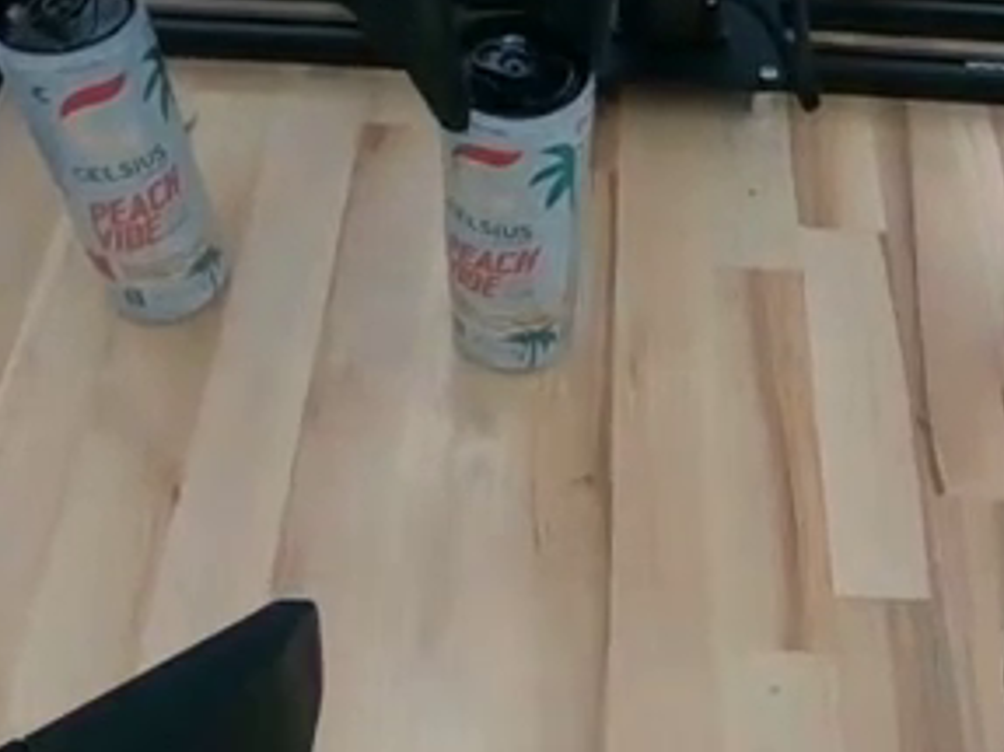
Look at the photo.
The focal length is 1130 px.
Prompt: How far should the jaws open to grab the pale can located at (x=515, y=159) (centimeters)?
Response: Approx. 5.4 centimeters

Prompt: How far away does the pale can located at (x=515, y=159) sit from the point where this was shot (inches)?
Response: Approx. 16.3 inches

